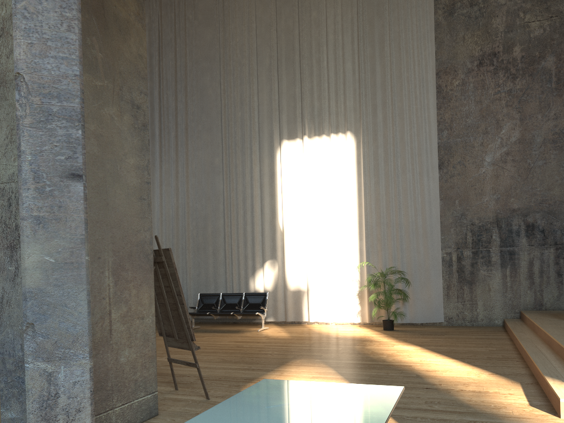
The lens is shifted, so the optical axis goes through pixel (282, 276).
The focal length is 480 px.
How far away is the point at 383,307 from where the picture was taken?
993 cm

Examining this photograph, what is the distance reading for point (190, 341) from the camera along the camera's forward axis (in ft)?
15.8

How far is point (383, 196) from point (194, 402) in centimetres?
740

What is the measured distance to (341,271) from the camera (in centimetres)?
1116

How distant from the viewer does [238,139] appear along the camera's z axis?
1203 cm

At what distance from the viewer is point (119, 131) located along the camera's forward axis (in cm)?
401

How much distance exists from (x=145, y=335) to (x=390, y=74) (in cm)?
889

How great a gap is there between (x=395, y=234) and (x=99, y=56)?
314 inches

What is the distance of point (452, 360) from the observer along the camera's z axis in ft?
21.6

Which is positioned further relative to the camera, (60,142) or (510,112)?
(510,112)

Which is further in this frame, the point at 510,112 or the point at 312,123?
the point at 312,123

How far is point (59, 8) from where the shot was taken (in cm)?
255

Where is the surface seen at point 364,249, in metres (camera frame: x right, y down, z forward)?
(1.87, -0.61, 10.90)

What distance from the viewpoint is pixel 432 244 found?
10.4m

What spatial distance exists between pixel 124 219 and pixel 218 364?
10.8 ft

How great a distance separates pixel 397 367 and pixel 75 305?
4588 millimetres

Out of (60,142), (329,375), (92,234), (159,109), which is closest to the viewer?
(60,142)

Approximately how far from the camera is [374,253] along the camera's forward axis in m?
10.9

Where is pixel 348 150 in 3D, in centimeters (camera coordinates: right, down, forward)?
(152, -288, 1102)

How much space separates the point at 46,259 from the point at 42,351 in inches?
18.7

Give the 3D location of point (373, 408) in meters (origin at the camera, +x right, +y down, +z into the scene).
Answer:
(0.47, 0.68, 2.50)

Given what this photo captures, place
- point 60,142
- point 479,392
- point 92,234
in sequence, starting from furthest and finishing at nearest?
1. point 479,392
2. point 92,234
3. point 60,142

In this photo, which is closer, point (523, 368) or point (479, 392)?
point (479, 392)
